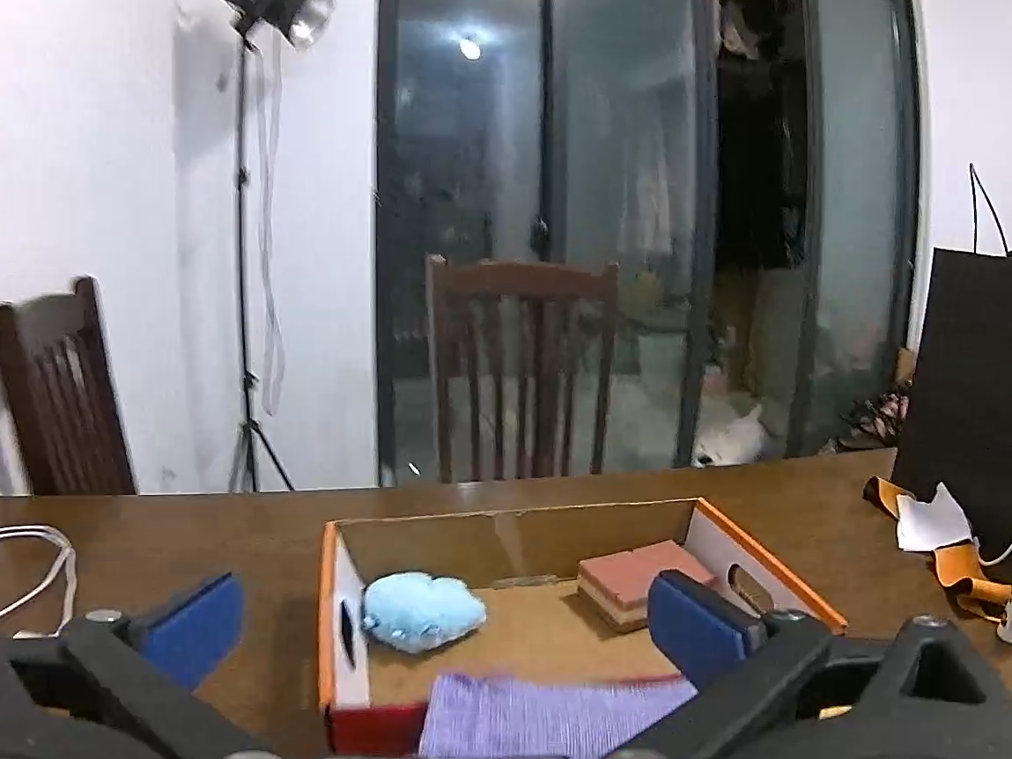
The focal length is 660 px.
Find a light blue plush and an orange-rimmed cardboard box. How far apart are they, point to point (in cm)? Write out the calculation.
Light blue plush: at (417, 613), depth ≈ 45.0 cm
Orange-rimmed cardboard box: at (540, 633), depth ≈ 47.6 cm
Offset across the image ≈ 9.4 cm
Depth offset = 47.6 − 45.0 = 2.6 cm
Distance = √(offset across the image² + depth offset²) = √(9.4² + 2.6²) = 9.8 cm
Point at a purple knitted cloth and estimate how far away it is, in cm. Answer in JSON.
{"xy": [472, 716], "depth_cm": 27.6}
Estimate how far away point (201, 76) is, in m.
1.652
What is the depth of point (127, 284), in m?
1.345
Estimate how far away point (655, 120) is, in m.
2.056
